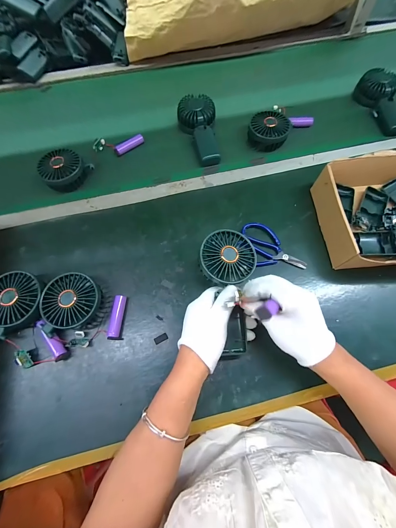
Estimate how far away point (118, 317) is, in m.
0.38
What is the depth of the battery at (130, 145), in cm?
53.8
